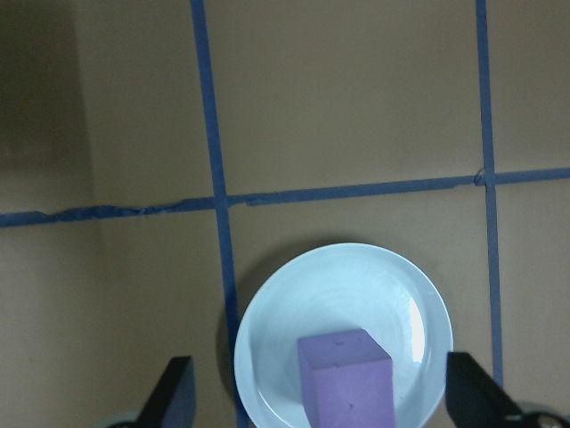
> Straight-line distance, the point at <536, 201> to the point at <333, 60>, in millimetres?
223 millimetres.
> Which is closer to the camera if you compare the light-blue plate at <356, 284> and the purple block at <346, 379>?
The purple block.
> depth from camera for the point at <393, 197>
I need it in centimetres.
34.9 centimetres.
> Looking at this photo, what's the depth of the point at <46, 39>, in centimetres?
29.9 centimetres.
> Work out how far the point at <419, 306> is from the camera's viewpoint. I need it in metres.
0.354 metres.
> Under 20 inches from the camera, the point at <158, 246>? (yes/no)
Yes.
